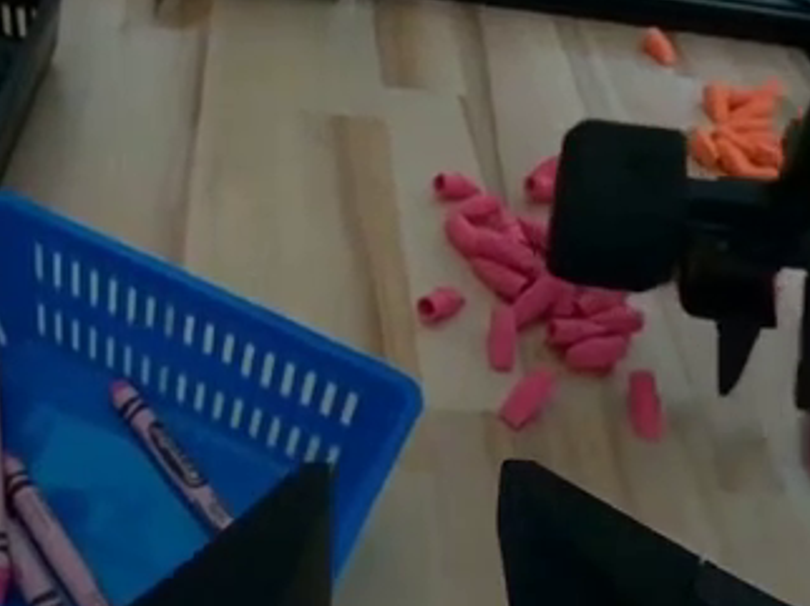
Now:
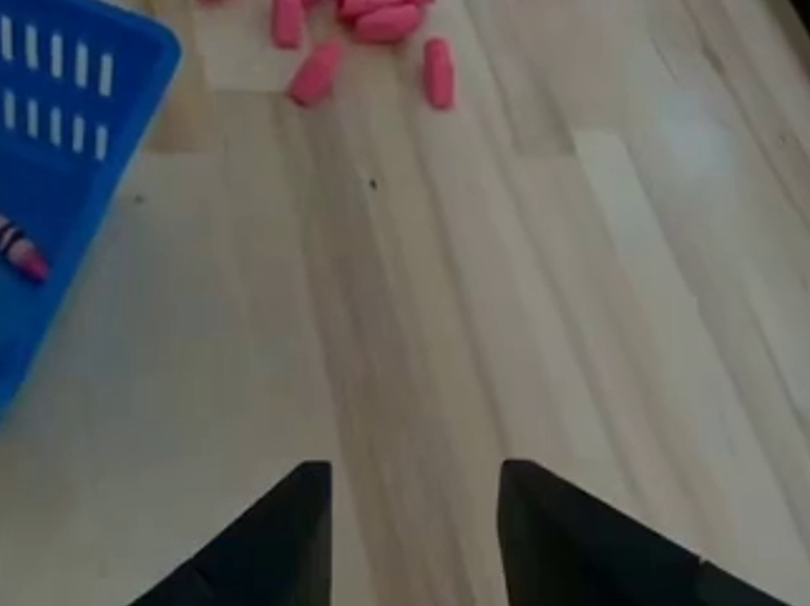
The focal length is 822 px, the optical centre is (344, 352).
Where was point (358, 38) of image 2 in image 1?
[568, 366]
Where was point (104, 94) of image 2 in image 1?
[344, 423]
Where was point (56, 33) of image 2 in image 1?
[311, 372]
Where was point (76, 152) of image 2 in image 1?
[305, 462]
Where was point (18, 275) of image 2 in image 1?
hidden
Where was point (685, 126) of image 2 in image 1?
out of view
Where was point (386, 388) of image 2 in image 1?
out of view
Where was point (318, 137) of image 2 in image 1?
hidden
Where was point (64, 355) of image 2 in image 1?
out of view
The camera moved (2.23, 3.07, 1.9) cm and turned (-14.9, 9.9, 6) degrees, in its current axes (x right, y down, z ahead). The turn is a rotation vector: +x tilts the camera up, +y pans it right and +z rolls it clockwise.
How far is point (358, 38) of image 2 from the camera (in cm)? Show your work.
Match in image 1: (568, 366)
Lens distortion: small
Without the rotation = (568, 366) rotated by (14.9, -9.9, -6) degrees = (414, 135)
Shift in y = 135 - 38 = 97 px
Pixels from centre = 135 - 352 = -217 px
Depth = (focal length * move down - pixels from centre * move ahead) / shift = (822 * 3.07 - (-217) * 1.9) / 97 = (2523.54 - (-412.3)) / 97 = 2935.84 / 97 = 30.3 cm
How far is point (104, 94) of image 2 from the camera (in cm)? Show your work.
Match in image 1: (344, 423)
Lens distortion: small
Without the rotation = (344, 423) rotated by (14.9, -9.9, -6) degrees = (195, 214)
Shift in y = 214 - 94 = 120 px
Pixels from centre = 214 - 352 = -138 px
Depth = (focal length * move down - pixels from centre * move ahead) / shift = (822 * 3.07 - (-138) * 1.9) / 120 = (2523.54 - (-262.2)) / 120 = 2785.74 / 120 = 23.2 cm
